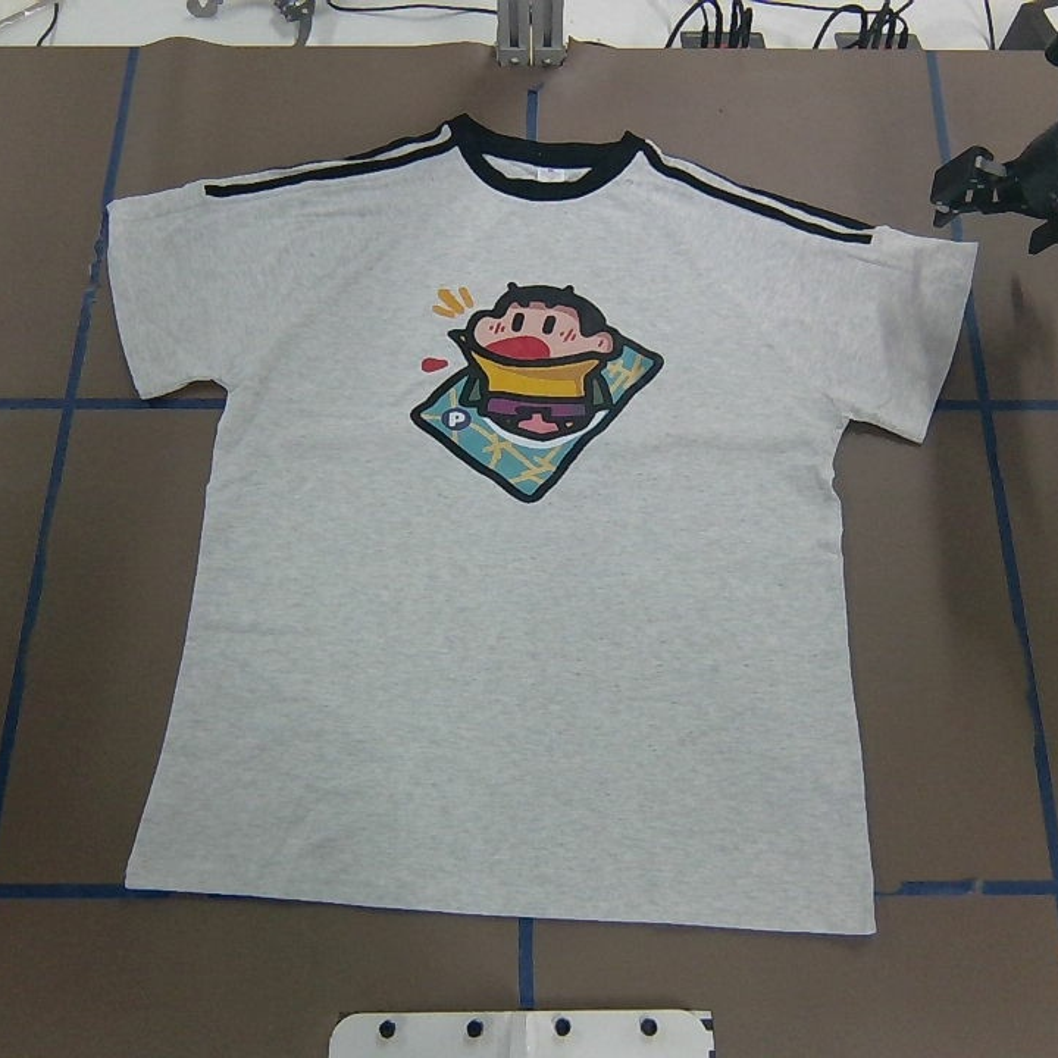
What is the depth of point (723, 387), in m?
0.904
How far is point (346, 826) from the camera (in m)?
0.767
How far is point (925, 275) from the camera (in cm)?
94.3
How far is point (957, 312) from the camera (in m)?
0.932
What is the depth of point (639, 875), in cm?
76.0
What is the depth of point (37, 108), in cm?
101.5
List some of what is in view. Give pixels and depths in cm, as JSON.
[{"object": "aluminium frame post", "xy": [531, 33], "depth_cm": 99.2}]
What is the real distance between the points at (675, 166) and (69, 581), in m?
0.655
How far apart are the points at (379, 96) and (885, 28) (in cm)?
55.1
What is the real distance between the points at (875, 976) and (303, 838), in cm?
42.8
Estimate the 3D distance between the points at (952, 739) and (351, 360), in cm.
59.0
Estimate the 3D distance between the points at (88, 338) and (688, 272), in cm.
54.3
